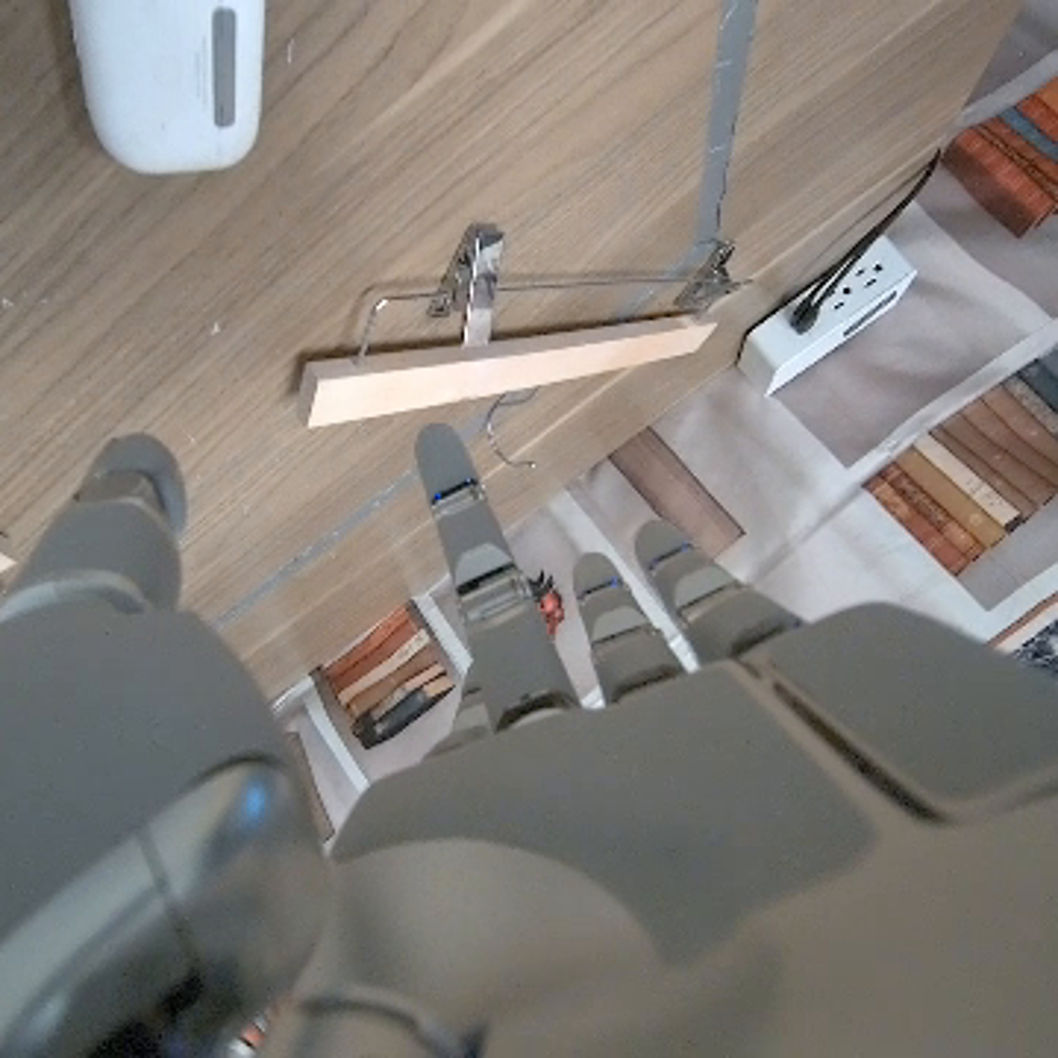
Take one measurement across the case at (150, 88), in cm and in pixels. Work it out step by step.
Real size ≈ 4.2 cm
Endpoints: (83, 88), (260, 88)
Size in pixels = 260 - 83 = 177 px
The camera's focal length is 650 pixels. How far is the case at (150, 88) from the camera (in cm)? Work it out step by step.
Depth = focal length * real size / size in pixels = 650 * 4.2 / 177 = 15.4 cm
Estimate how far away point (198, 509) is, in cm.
36.0
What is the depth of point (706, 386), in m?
0.67
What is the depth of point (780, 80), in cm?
32.0
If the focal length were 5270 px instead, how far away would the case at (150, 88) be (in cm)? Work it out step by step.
Depth = focal length * real size / size in pixels = 5270 * 4.2 / 177 = 125.1 cm
